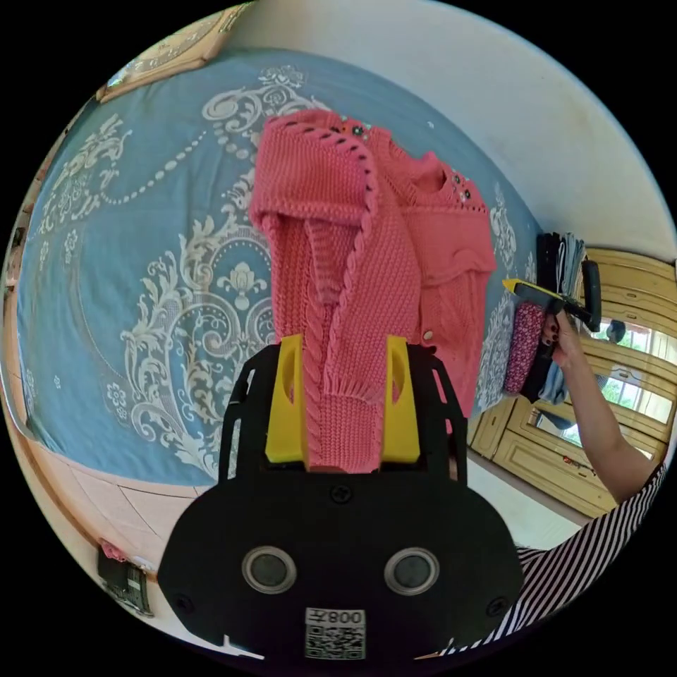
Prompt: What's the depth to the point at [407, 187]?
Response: 261 mm

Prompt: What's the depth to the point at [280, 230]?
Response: 219 mm

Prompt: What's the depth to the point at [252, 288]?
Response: 239 mm

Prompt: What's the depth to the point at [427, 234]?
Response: 308 mm

